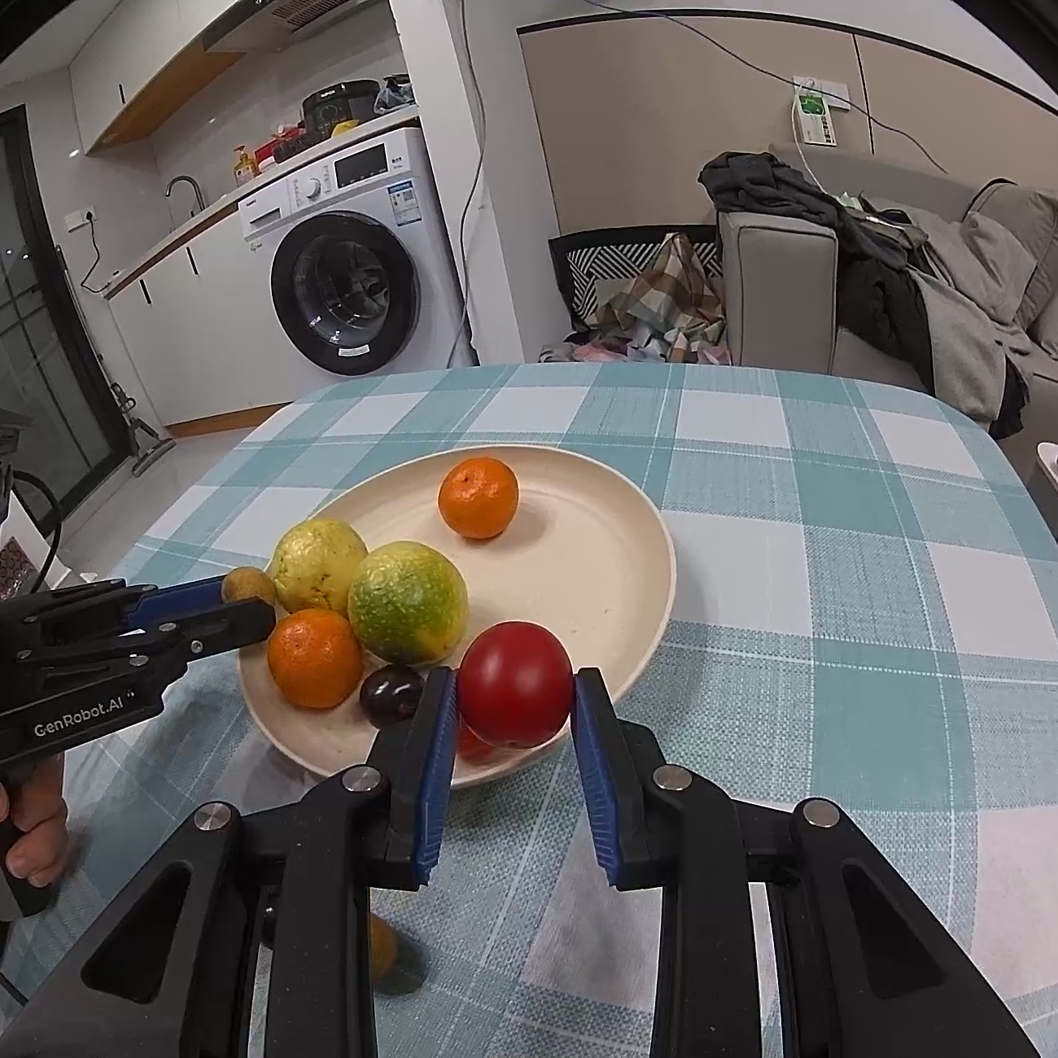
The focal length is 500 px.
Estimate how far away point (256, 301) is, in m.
1.293
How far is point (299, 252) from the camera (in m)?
1.038
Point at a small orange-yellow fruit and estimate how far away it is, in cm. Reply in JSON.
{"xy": [381, 949], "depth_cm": 10.9}
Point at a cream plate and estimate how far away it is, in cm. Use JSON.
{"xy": [613, 522], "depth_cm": 23.5}
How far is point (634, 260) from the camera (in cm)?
129.7
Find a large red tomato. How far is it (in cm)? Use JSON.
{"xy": [515, 680], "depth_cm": 11.0}
